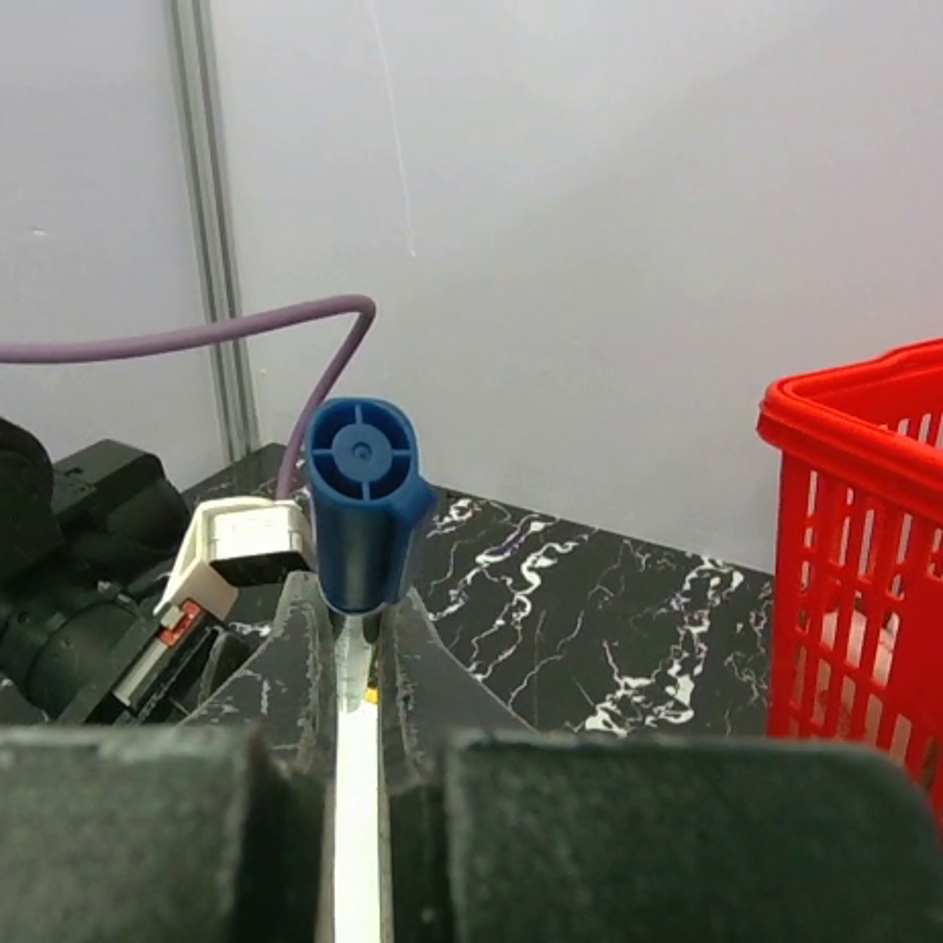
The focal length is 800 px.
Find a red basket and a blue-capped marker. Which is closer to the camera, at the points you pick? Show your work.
Red basket: at (897, 546), depth ≈ 34.9 cm
Blue-capped marker: at (374, 501), depth ≈ 8.4 cm
Depths: 8.4 < 34.9
Answer: blue-capped marker
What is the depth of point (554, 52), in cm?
59.3
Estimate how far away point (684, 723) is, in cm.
52.4
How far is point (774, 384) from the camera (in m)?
0.384
